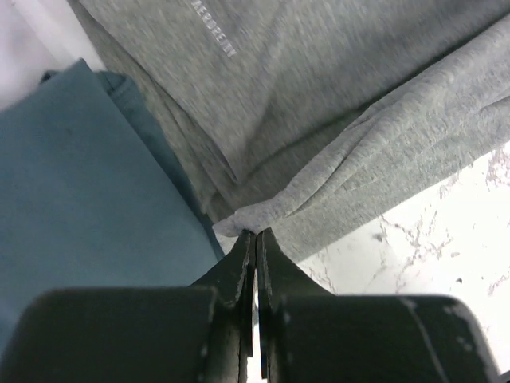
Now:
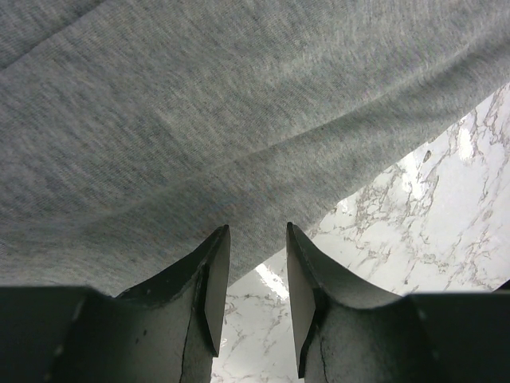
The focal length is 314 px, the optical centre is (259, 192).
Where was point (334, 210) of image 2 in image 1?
[471, 165]
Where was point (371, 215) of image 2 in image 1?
[499, 178]
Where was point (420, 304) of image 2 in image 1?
on the gripper
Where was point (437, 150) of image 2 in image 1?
out of view
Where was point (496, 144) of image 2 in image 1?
out of view
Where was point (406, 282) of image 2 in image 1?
out of view
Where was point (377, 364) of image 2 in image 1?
on the gripper
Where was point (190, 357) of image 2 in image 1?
on the gripper
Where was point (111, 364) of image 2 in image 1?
on the gripper
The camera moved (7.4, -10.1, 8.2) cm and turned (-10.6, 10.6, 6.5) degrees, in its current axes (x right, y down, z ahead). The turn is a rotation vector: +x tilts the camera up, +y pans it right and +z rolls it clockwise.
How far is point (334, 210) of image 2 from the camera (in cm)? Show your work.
Match in image 1: (471, 165)
Lens distortion: small
Without the rotation = (471, 165) rotated by (10.6, -10.6, -6.5) degrees = (394, 91)
Parallax in y = 91 - 210 = -119 px
Pixels from centre = 91 - 192 = -101 px
Depth = (focal length * move down - pixels from centre * move ahead) / parallax = (314 * (-10.1) - (-101) * 8.2) / (-119) = (-3171.4 - (-828.2)) / (-119) = -2343.2 / (-119) = 19.7 cm
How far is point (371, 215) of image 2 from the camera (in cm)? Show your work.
Match in image 1: (499, 178)
Lens distortion: small
Without the rotation = (499, 178) rotated by (10.6, -10.6, -6.5) degrees = (417, 101)
Parallax in y = 101 - 215 = -114 px
Pixels from centre = 101 - 192 = -91 px
Depth = (focal length * move down - pixels from centre * move ahead) / parallax = (314 * (-10.1) - (-91) * 8.2) / (-114) = (-3171.4 - (-746.2)) / (-114) = -2425.2 / (-114) = 21.3 cm
